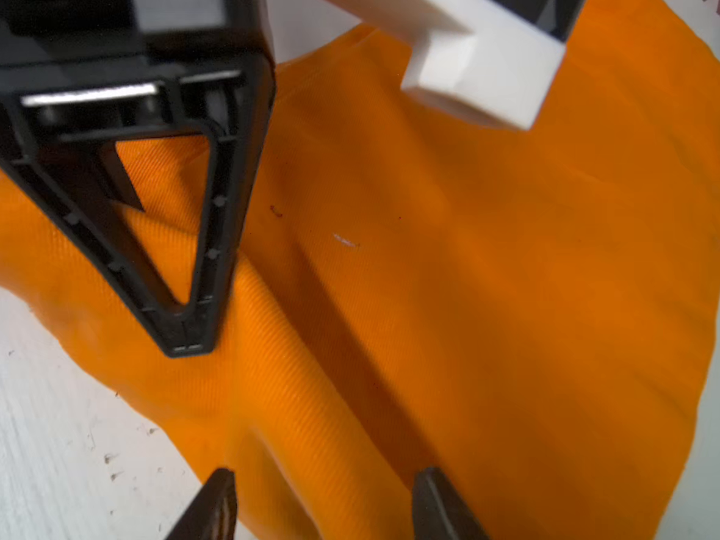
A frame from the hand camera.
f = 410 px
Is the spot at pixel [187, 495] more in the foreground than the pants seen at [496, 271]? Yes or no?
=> yes
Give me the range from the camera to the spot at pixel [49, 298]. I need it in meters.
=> It's about 0.119 m away.
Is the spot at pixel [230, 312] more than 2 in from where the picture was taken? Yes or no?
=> yes
